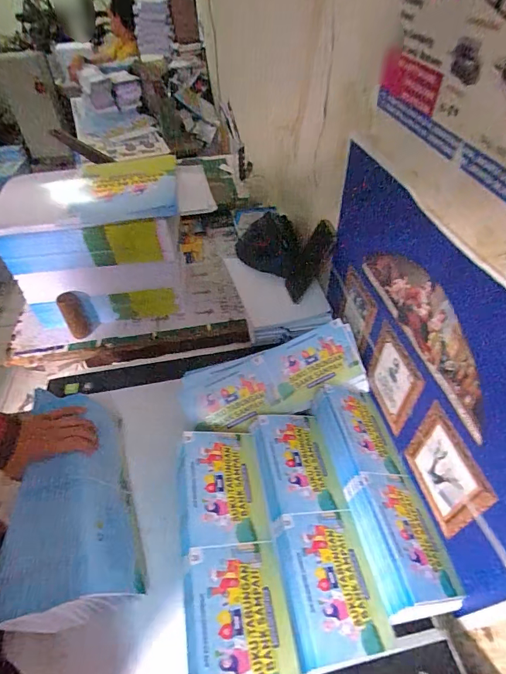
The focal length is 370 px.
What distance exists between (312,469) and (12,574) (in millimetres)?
397

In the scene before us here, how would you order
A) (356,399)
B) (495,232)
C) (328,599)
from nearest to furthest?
(495,232) < (328,599) < (356,399)

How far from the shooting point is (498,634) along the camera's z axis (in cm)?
41.5

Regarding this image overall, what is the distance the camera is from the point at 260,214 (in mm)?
1123

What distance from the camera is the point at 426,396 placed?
0.49 m

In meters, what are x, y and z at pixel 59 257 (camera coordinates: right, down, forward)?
(-0.382, -0.156, 0.733)

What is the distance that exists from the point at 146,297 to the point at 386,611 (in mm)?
692

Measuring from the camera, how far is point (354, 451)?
54.6cm

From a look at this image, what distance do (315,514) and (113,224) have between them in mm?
596

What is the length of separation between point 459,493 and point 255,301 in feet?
1.83

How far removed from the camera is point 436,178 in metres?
0.41

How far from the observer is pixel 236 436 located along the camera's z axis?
55.8 centimetres

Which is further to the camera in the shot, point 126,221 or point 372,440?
point 126,221

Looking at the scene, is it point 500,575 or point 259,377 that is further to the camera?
point 259,377

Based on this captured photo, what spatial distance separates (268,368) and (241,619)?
0.35m

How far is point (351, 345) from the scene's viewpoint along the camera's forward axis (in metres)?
0.66

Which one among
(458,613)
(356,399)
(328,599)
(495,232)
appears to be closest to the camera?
(495,232)

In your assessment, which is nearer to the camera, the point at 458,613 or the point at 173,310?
the point at 458,613

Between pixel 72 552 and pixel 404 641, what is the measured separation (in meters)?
0.44

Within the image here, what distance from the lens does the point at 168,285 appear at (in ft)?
2.70

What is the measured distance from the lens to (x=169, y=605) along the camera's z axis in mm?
509

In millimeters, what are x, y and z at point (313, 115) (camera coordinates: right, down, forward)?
(174, -639, 1068)

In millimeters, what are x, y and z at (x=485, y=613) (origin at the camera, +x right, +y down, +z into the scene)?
(274, 327, 437)
